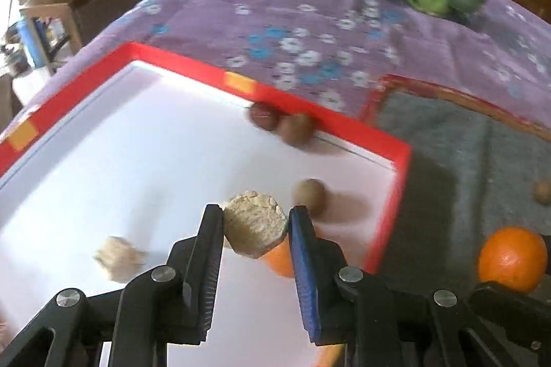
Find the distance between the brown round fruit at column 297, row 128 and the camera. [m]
0.213m
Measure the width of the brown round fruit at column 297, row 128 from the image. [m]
0.025m
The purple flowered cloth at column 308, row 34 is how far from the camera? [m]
0.332m
